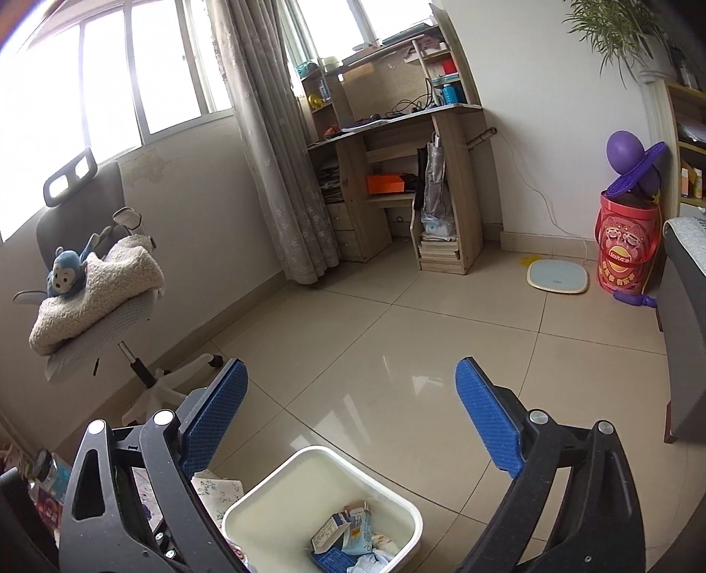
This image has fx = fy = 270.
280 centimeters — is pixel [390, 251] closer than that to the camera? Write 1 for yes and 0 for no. 1
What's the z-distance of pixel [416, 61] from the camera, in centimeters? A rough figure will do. It's about 93 centimeters away.
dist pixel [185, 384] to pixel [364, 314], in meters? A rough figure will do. Close to 0.83 meters.
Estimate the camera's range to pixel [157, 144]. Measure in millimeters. It's 944 millimeters away.
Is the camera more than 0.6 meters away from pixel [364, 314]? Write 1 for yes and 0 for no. 1
